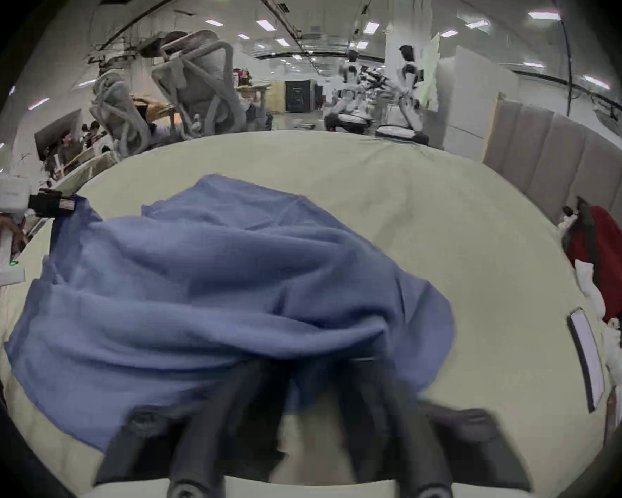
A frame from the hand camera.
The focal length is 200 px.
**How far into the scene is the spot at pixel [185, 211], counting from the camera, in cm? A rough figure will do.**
20 centimeters

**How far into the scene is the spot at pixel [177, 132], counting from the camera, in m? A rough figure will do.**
1.14 meters

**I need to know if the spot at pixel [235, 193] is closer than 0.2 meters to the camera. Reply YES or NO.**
NO

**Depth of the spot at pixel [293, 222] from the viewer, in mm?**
208 millimeters

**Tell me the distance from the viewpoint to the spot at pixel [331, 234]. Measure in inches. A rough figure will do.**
6 inches

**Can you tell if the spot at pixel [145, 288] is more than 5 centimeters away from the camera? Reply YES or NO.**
YES

